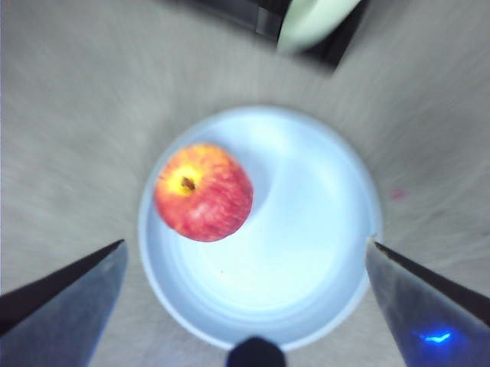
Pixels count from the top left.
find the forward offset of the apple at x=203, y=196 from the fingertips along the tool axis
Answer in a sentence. Depth-wise, along the approach, the apple at x=203, y=196 lies in front of the fingers by 4 in.
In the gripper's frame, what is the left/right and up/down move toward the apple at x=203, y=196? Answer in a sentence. To line the gripper up with the apple at x=203, y=196 in its own frame, it should move 1 in left and 1 in down.
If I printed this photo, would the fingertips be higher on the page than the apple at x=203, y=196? No.
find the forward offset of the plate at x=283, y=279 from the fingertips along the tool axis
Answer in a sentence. Depth-wise, along the approach, the plate at x=283, y=279 lies in front of the fingers by 6 in.
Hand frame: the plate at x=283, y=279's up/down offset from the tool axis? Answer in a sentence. In the end effector frame, the vertical misalignment between the approach axis and the plate at x=283, y=279 is 5 in down.
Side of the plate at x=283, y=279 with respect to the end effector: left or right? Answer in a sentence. The plate at x=283, y=279 lies to the gripper's right.
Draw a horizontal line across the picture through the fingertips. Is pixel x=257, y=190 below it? No.
